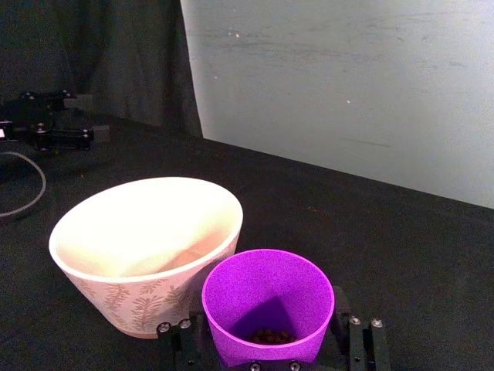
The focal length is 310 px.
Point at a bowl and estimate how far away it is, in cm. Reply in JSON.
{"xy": [140, 302], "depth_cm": 17.4}
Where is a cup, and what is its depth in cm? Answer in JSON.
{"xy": [266, 302], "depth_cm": 16.5}
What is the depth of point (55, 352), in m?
0.216
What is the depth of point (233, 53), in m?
0.835
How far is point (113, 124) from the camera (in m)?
0.720
